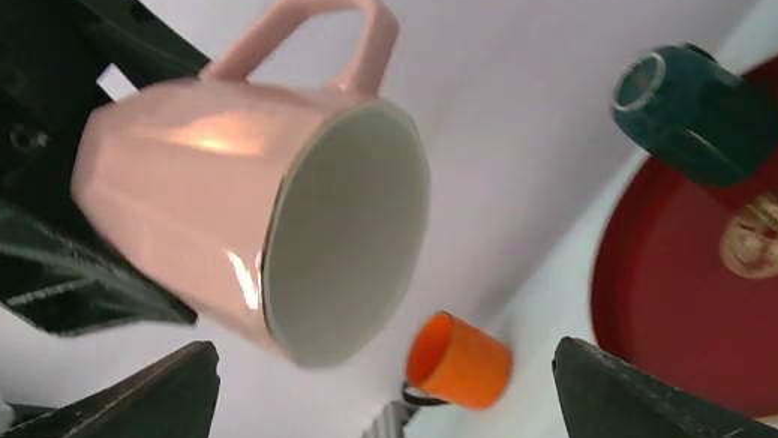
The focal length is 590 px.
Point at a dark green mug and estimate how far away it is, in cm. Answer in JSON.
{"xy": [708, 122], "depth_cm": 42.8}
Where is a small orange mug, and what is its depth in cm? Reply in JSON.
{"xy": [459, 365], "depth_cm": 61.2}
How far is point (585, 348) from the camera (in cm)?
13.0
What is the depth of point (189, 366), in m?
0.129
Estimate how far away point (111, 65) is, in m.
0.251
